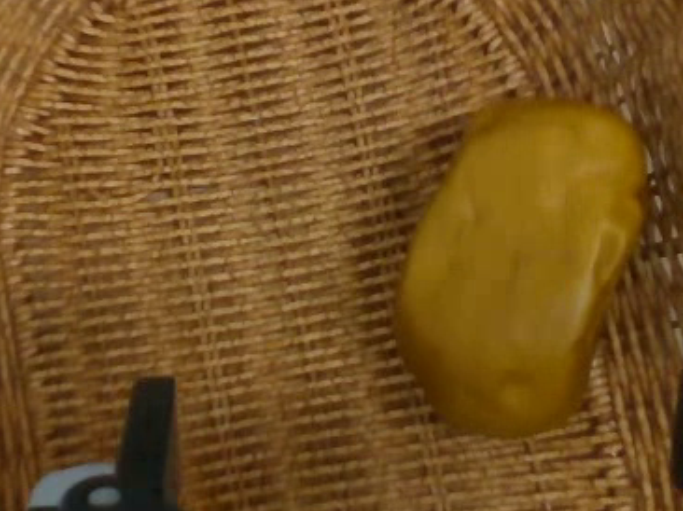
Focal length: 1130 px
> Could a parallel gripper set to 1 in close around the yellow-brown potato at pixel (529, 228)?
No
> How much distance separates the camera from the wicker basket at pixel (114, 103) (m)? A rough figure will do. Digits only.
0.36
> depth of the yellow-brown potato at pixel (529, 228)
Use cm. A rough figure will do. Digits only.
29
